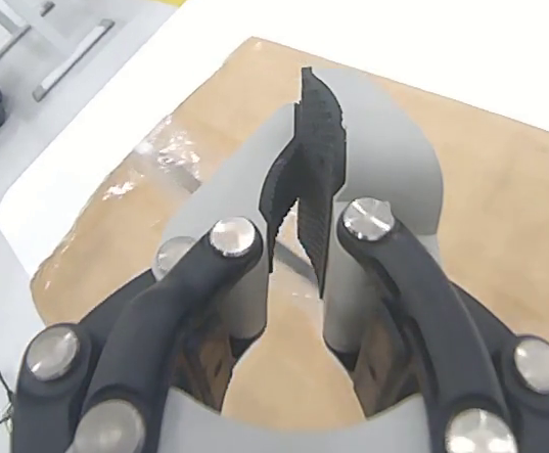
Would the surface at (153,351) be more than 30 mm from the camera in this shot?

Yes

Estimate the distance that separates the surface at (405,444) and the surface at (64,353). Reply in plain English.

The distance separating the surface at (405,444) and the surface at (64,353) is roughly 47 mm.

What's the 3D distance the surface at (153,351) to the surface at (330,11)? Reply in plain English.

As the crow flies, the surface at (153,351) to the surface at (330,11) is 585 mm.

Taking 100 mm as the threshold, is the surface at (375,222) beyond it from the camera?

No

